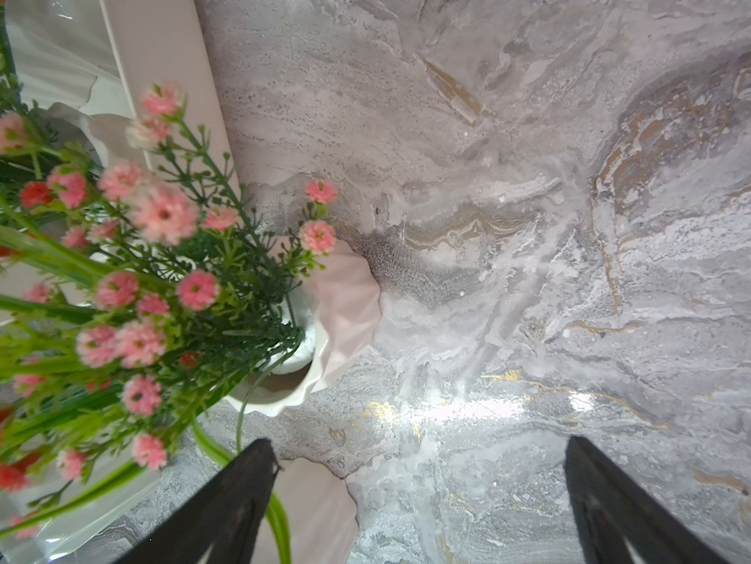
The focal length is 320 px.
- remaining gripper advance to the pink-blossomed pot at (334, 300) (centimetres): 8.0
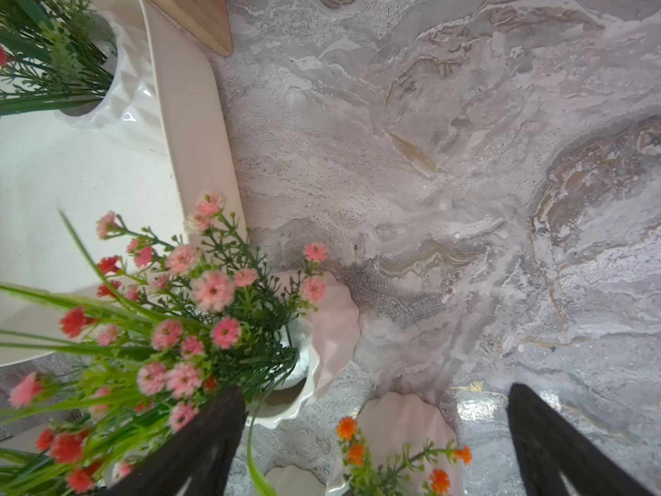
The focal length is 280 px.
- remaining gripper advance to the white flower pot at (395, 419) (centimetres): 5.9
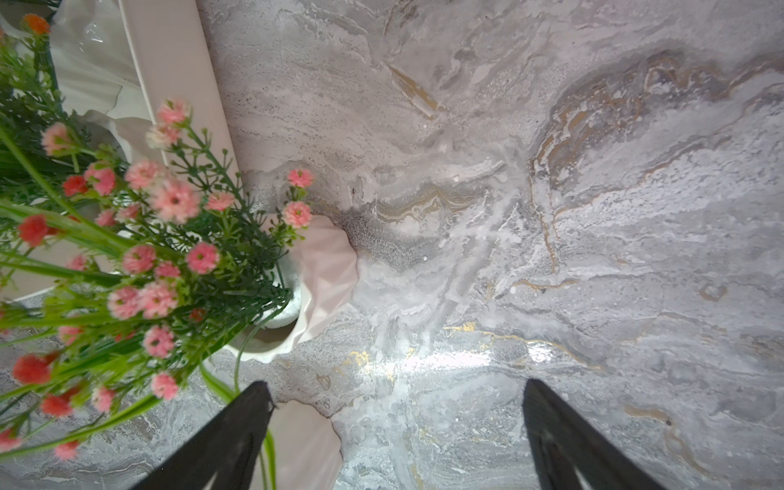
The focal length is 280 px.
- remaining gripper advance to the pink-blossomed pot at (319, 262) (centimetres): 9.0
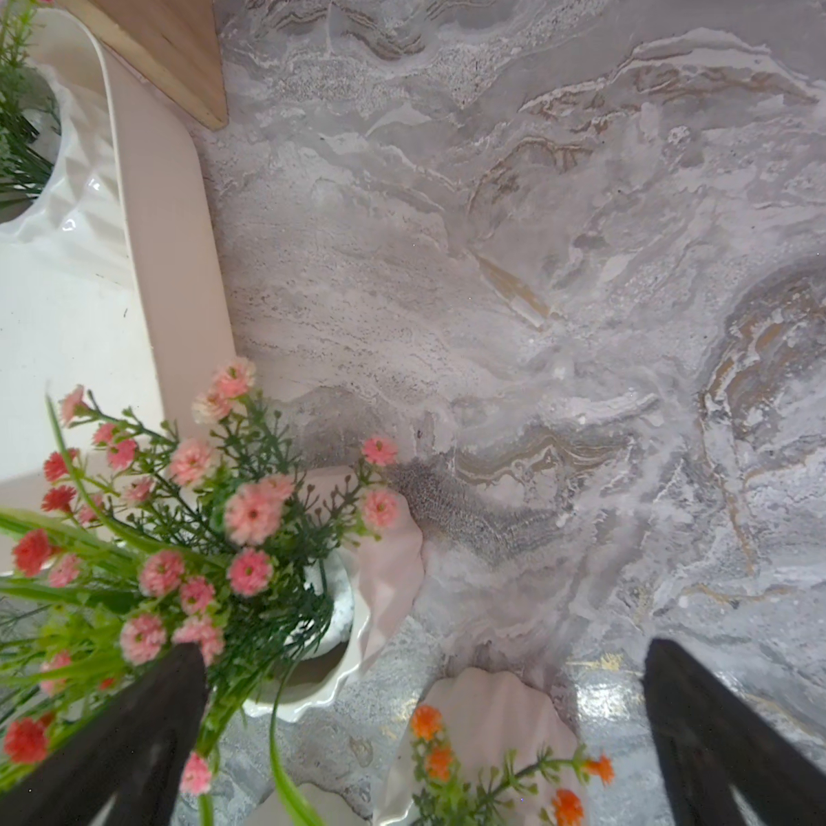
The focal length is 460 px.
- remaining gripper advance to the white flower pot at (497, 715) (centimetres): 6.1
